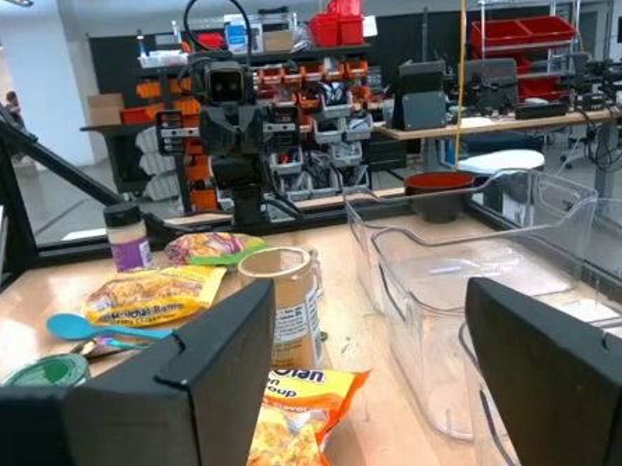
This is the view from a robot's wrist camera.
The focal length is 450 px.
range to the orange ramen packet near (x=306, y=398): 30.4cm
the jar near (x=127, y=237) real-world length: 7.8cm
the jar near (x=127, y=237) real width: 4.1cm
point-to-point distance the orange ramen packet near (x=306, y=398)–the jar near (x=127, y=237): 31.4cm
